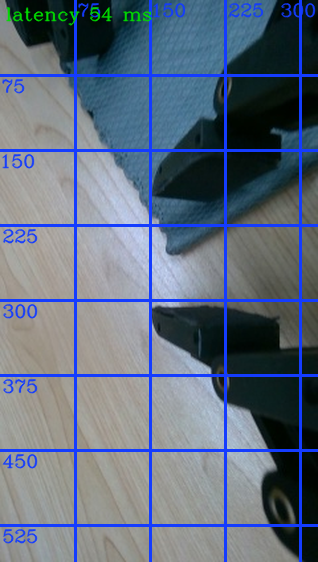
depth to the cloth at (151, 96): 118 millimetres
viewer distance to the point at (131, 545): 120 millimetres
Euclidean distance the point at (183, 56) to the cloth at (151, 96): 19 millimetres
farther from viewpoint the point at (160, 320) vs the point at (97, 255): the point at (97, 255)
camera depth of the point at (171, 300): 115 millimetres
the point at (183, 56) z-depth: 113 millimetres
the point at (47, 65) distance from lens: 142 millimetres
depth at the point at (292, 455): 61 millimetres
